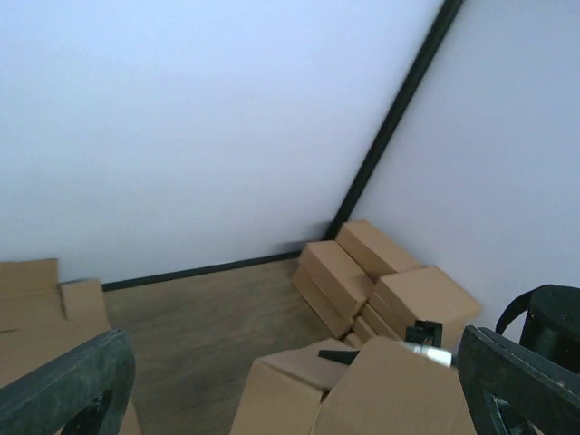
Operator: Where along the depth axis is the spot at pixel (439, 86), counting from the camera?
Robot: 0.794 metres
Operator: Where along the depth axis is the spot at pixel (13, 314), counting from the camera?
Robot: 0.536 metres
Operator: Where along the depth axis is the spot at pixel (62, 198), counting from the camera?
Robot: 0.533 metres
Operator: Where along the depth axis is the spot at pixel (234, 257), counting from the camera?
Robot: 0.860 metres
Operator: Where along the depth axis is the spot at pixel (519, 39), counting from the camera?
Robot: 0.672 metres
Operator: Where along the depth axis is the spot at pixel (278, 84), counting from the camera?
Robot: 0.635 metres
